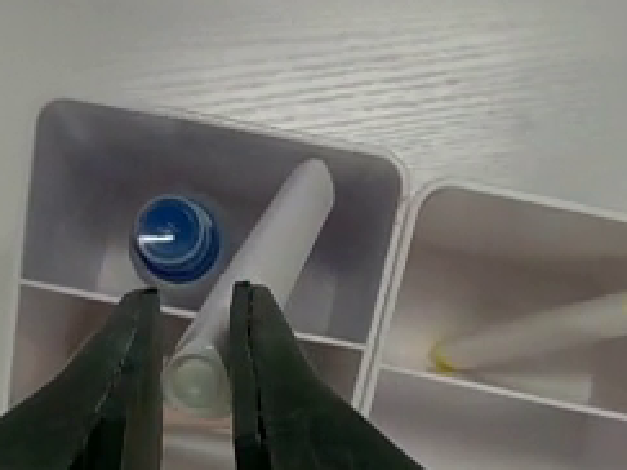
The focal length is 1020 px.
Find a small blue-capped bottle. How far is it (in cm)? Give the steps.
Pixel: (174, 228)
Opposite edges: (132, 241), (223, 241)
Size in pixels = 223 - 132 = 91 px
Actual size ~ 2.4 cm
Depth = focal length * actual size / size in pixels = 1020 * 2.4 / 91 = 26.9 cm
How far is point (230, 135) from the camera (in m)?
0.254
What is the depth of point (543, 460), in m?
0.362
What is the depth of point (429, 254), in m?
0.364
